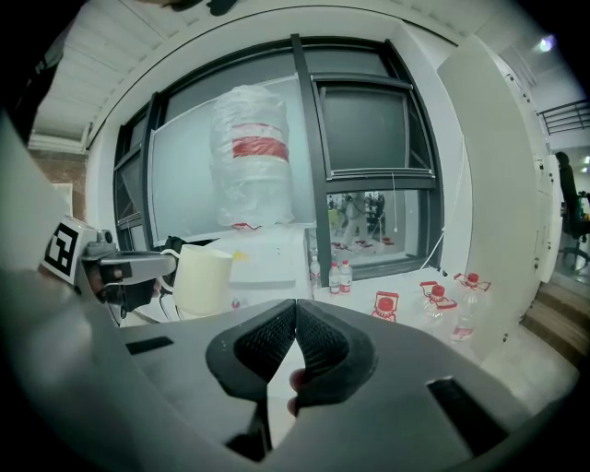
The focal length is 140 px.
Could you tell me how far apart the point at (x=350, y=199) and the point at (x=243, y=193) really are?
Around 916 millimeters.
Need depth of the point at (x=350, y=199) from the camera.
Around 1038 millimeters.
How far does the camera sit from the point at (x=377, y=123)?
Around 856 millimeters.
Give the depth of the point at (x=192, y=194) relative to the camera.
Around 1019 millimeters.
Does the point at (x=232, y=247) or the point at (x=326, y=252) sit farther from the camera?
The point at (x=326, y=252).
Estimate the true distance between the point at (x=377, y=123) and the point at (x=326, y=252).
Around 1098 millimeters.
